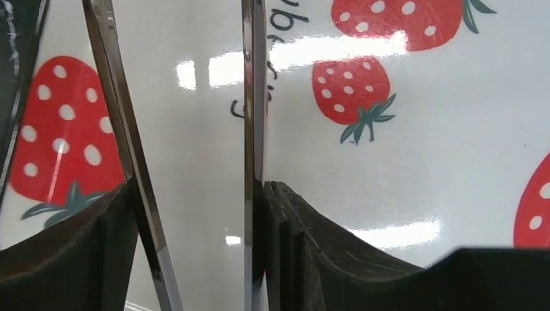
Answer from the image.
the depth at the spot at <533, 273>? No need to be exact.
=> 4cm
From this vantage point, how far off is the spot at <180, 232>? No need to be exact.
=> 20cm
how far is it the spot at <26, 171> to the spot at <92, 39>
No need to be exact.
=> 7cm
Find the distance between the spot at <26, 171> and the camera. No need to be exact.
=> 19cm
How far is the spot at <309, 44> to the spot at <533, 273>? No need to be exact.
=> 16cm
